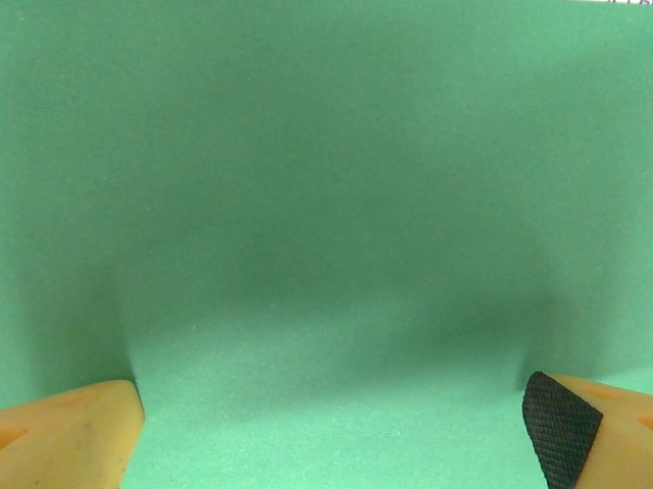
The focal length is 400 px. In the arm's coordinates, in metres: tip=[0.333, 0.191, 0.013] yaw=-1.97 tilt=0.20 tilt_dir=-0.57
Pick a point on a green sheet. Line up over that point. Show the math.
Green sheet: at (322, 221)
Going straight down, the gripper lands at: (333, 388)
Offset right in the image ≈ -0.002 m
Offset up in the image ≈ 0.041 m
Image right, in the arm's axes = (cos(yaw), sin(yaw)) = (cos(-1.97), sin(-1.97)) = (-0.389, -0.921)
Image up, in the arm's axes = (-sin(yaw), cos(yaw)) = (0.921, -0.389)
Move = offset right · image right + offset up · image up = -0.002 · (-0.389, -0.921) + 0.041 · (0.921, -0.389) = (0.039, -0.014) m
Goal = tip + move = (0.333, 0.191) + (0.039, -0.014) = (0.372, 0.177) m
Length of the move = √(0.039² + (-0.014)²) = 0.041 m
Lined up to begin with (within 0.02 m)? 0.041 ≥ 0.02, so no
